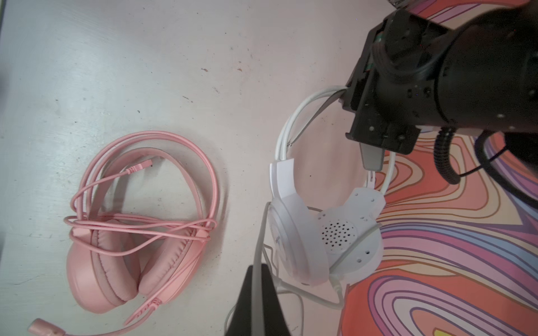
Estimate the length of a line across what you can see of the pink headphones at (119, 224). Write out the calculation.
True span ≈ 17.5 cm
Opposite edges: (71, 201), (199, 263)
Apparent span = √((199 − 71)² + (263 − 201)²) = 142 px
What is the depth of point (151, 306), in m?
0.233
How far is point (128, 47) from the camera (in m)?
0.278
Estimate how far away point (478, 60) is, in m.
0.093
